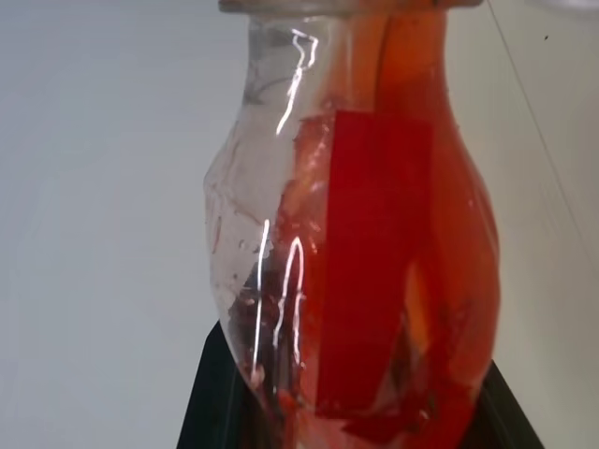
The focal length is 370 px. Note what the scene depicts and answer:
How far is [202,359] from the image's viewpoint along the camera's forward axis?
6.6cm

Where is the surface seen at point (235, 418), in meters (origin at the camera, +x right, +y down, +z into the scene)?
(-0.010, 0.031, 0.059)

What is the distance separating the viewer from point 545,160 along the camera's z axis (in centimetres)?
25.7

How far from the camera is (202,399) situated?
0.06 meters

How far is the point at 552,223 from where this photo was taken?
0.834ft

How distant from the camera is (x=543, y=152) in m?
0.26

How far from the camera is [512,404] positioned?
0.07 metres

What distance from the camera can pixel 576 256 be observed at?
24.4 cm

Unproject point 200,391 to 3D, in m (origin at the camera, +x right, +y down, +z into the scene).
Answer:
(-0.017, 0.029, 0.064)

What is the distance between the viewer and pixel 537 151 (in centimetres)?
26.1

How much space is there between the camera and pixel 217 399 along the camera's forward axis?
61 millimetres
